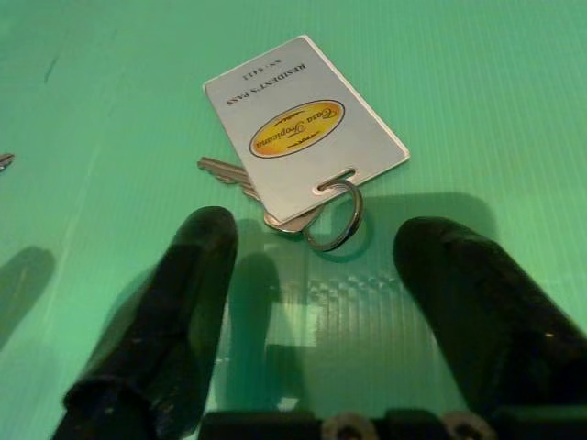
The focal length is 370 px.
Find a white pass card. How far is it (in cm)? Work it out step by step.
Pixel: (303, 124)
Endpoints: (240, 155), (359, 94)
Span in the image = sqrt((359 - 240)^2 + (155 - 94)^2) = 134 px
True span ≈ 5.0 cm
Distance = focal length * true span / span in the image = 370 * 5.0 / 134 = 13.8 cm
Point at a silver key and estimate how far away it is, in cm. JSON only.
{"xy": [226, 170], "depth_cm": 13.6}
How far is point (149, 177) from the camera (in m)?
0.150
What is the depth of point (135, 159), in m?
0.157
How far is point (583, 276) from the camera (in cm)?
9.4
